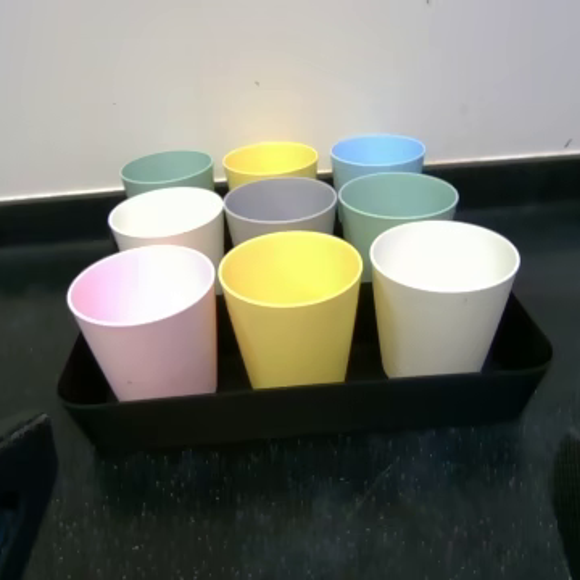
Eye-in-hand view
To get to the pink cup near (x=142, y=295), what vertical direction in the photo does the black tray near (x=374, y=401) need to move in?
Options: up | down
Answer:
up
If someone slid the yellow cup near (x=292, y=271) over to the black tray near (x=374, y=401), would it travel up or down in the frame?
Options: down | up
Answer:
down
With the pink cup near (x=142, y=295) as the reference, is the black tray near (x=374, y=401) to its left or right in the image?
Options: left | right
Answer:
right
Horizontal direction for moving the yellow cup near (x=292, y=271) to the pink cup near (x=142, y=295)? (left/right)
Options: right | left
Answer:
left
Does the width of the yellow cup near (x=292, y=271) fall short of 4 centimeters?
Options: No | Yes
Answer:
No
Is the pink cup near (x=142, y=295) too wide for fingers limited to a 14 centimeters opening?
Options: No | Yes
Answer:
No
